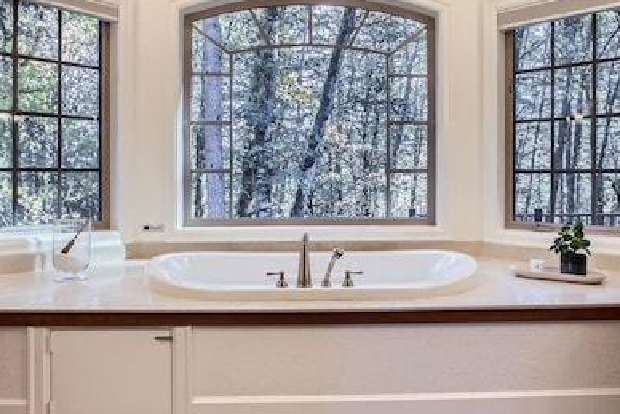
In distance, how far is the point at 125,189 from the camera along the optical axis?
3.20m

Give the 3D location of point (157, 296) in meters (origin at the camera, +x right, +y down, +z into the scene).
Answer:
(-0.67, 0.39, 2.35)

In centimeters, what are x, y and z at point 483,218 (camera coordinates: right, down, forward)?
(109, 7, 328)

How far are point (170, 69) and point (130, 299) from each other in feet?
5.02

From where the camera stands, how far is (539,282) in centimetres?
263

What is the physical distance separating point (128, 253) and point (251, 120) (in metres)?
1.11

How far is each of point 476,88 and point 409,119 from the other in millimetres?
457

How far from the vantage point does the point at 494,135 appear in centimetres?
320

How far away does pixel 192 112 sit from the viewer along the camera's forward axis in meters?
3.38

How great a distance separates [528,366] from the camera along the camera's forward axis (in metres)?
2.26

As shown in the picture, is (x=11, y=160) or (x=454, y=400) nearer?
(x=454, y=400)

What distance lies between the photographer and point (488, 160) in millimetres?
3221

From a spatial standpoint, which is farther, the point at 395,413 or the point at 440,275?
the point at 440,275

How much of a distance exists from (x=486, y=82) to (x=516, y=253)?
1061 mm

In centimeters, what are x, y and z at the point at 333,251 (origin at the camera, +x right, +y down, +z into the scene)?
(14, 26, 307)

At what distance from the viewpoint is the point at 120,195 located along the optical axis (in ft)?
10.5

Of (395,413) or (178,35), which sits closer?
(395,413)

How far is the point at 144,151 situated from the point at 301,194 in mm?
1003

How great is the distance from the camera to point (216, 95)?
3376 millimetres

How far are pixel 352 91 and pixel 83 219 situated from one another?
1.78m

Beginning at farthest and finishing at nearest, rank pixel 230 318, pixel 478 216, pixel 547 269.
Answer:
pixel 478 216, pixel 547 269, pixel 230 318

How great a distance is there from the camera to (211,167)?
340 centimetres

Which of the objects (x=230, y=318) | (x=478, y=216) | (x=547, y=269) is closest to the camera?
(x=230, y=318)
